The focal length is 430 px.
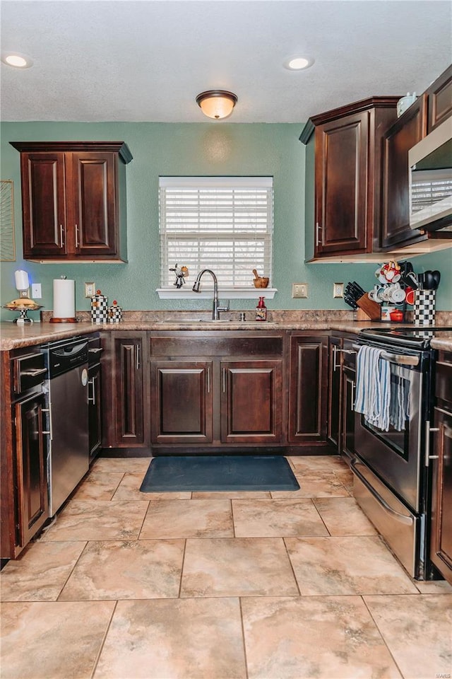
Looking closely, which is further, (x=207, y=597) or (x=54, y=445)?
(x=54, y=445)

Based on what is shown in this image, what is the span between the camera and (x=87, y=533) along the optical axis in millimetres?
2016

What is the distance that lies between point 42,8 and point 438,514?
2838 millimetres

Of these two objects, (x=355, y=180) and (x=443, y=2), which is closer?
(x=443, y=2)

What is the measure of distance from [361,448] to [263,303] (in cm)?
153

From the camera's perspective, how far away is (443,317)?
2.74 metres

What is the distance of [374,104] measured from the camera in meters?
2.77

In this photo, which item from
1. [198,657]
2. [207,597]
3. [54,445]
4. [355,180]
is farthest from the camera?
[355,180]

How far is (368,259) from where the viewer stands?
336 centimetres

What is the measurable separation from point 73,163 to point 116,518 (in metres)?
2.41

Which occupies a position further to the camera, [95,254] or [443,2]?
[95,254]

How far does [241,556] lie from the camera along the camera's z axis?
1.82 meters

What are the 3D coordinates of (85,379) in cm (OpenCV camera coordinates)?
(-81, 23, 251)

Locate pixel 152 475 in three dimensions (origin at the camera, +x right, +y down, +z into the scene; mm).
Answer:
(-465, 856, 2736)

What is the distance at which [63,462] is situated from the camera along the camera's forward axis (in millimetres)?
2158

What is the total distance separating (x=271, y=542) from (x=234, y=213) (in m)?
2.51

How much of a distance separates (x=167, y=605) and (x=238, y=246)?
2659 mm

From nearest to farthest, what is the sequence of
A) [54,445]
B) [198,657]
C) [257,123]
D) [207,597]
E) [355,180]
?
[198,657] < [207,597] < [54,445] < [355,180] < [257,123]

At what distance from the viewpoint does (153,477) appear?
2701mm

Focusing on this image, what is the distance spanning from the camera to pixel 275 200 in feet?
11.5

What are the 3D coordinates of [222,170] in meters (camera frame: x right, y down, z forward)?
(-0.03, -1.35, 3.48)

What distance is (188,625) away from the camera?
1418 mm

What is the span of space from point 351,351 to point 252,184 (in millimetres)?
1742
